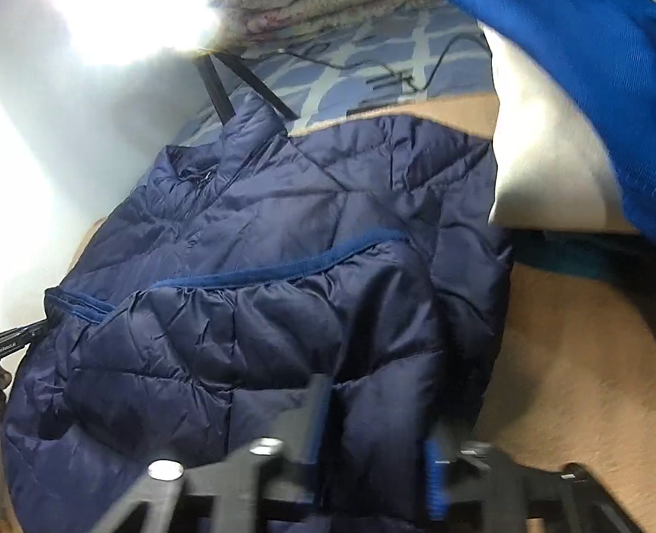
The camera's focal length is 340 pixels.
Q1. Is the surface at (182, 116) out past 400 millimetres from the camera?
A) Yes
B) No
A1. A

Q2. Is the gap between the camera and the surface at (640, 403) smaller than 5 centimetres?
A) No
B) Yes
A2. A

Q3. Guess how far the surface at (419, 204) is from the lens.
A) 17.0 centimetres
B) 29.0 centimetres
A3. A

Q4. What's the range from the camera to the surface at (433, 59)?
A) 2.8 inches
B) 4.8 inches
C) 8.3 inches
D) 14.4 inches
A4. D

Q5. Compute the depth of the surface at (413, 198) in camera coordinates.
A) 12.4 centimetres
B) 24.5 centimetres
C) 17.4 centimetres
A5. C

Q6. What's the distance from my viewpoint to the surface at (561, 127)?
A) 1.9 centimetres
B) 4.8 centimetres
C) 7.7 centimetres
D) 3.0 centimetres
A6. C

